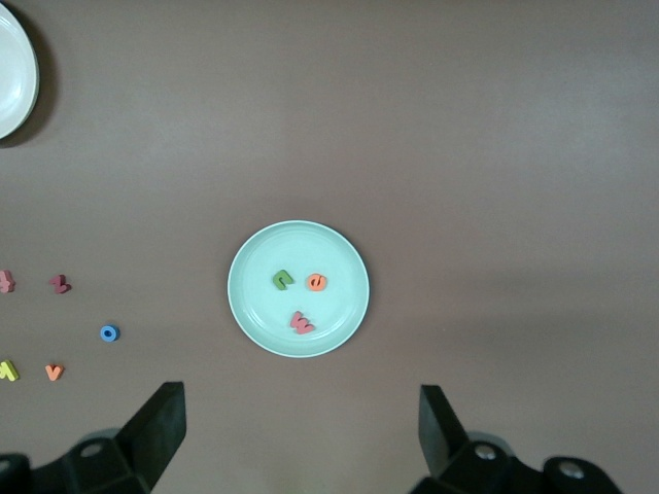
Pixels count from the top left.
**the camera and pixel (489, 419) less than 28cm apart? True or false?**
false

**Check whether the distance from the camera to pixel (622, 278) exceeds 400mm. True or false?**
true

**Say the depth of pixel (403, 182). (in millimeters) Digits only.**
556

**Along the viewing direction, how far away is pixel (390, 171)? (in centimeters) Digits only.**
55.4

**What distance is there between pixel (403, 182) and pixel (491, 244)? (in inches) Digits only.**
6.1

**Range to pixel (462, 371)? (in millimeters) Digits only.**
597

